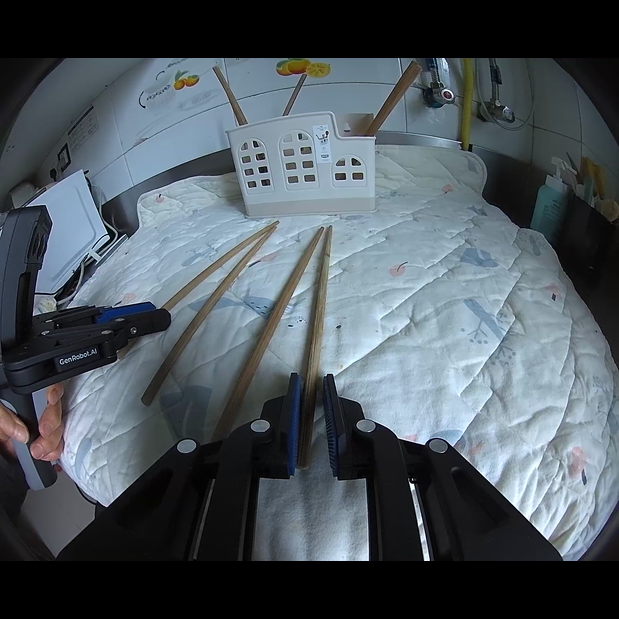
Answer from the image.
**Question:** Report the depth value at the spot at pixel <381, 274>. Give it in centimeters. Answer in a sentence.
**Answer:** The spot at pixel <381, 274> appears at a camera distance of 19.0 cm.

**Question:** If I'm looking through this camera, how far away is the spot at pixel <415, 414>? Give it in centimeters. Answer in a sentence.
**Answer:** The spot at pixel <415, 414> appears at a camera distance of 10.7 cm.

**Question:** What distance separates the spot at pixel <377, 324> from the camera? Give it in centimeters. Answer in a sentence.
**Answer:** The camera is separated from the spot at pixel <377, 324> by 15.3 cm.

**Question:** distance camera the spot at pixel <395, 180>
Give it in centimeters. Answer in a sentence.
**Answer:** The camera is separated from the spot at pixel <395, 180> by 36.6 cm.

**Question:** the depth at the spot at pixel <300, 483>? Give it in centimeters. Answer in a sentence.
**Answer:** The distance between the camera and the spot at pixel <300, 483> comes out to 9.1 cm.

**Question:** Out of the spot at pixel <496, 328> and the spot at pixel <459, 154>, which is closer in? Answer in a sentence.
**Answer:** When the spot at pixel <496, 328> and the spot at pixel <459, 154> are compared by distance to the camera, the closer is the spot at pixel <496, 328>.

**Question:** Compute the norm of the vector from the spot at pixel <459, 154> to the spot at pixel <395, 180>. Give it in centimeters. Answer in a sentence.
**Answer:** From the spot at pixel <459, 154> to the spot at pixel <395, 180> it is 15.0 cm.

